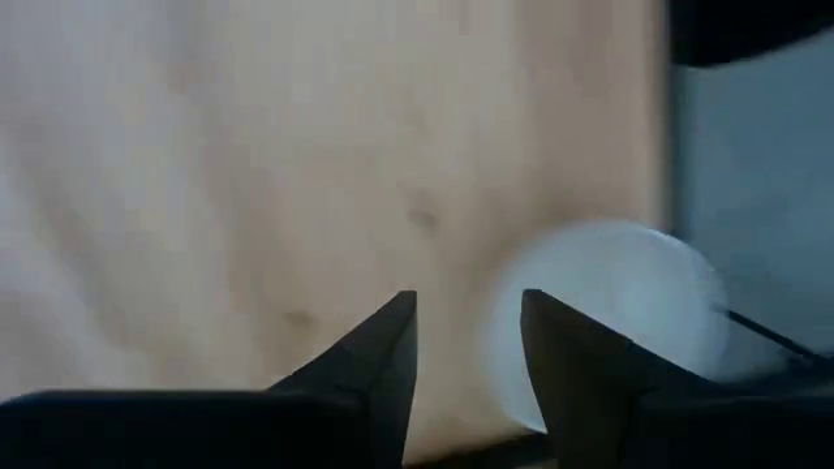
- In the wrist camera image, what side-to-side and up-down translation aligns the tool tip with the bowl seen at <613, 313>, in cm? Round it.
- 15 centimeters to the right; 12 centimeters down
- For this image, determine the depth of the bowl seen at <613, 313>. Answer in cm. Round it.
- About 34 centimeters
